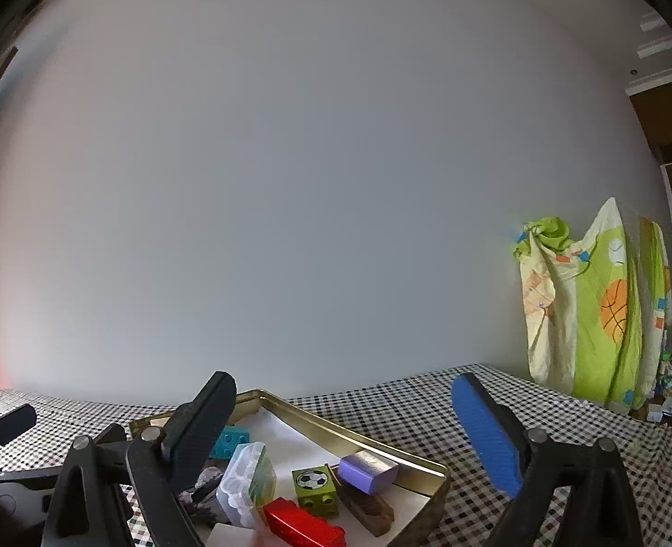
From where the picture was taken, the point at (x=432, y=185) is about 57.9 centimeters away.
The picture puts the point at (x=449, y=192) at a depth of 58.8 centimeters.
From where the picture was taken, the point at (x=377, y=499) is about 19.2 centimeters away.
